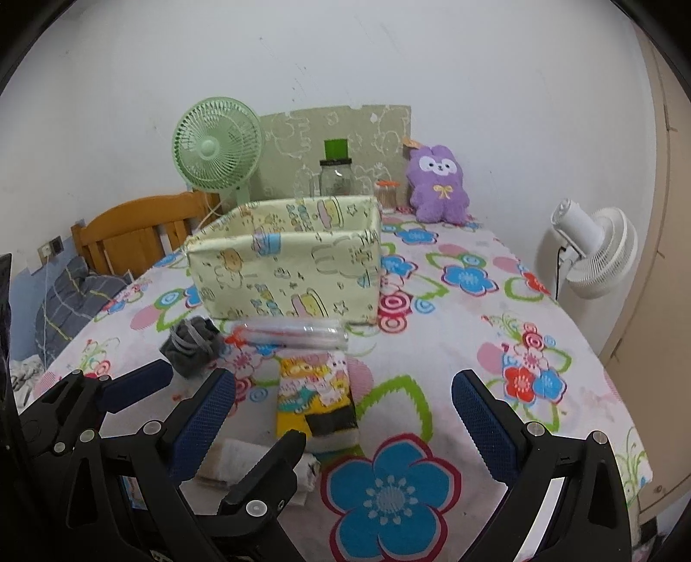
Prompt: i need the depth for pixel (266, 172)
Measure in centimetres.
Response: Approx. 67.0 centimetres.

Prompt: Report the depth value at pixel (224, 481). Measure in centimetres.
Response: Approx. 12.8 centimetres.

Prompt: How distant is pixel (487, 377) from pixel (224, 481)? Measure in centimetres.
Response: Approx. 21.5 centimetres.

